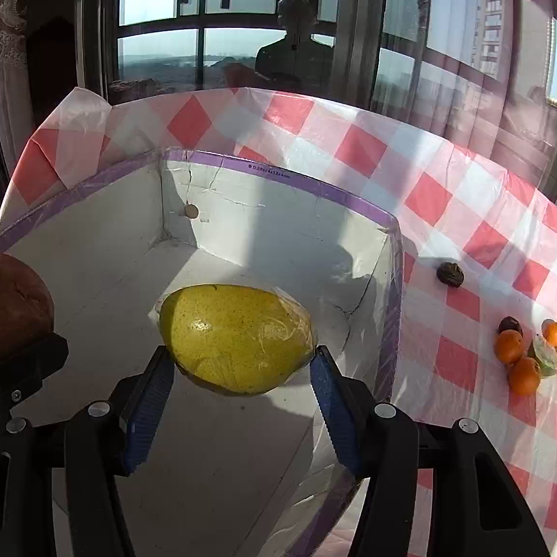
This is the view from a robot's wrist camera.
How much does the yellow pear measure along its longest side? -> ~5.7 cm.
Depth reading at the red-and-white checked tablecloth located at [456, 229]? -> ~32.1 cm.
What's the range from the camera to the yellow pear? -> ~9.4 cm.
